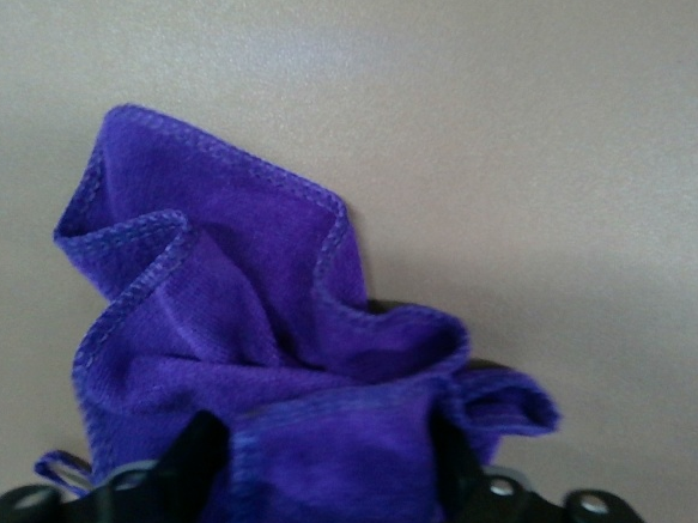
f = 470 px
What's the distance from my viewpoint to the cloth at 249,333? Reply in plain English.
Approximately 0.135 meters.

So how far away from us is the spot at 24,147 in this picture? Reply in plain English.
0.151 meters, roughly.

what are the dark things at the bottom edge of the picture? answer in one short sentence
they look like the black fingers of the gripper, with silver screws.

Work out whether the spot at 64,485 or the spot at 491,205 is the more distant one. Reply in plain English.
The spot at 64,485 lies farther out.

What depth would a depth sensor at the camera report for the spot at 508,399? Reply in plain English.
0.142 meters, roughly.

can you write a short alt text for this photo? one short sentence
a crumpled purple cloth with stitched edges on a plain beige surface, with a black gripper at it.

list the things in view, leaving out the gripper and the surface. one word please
cloth

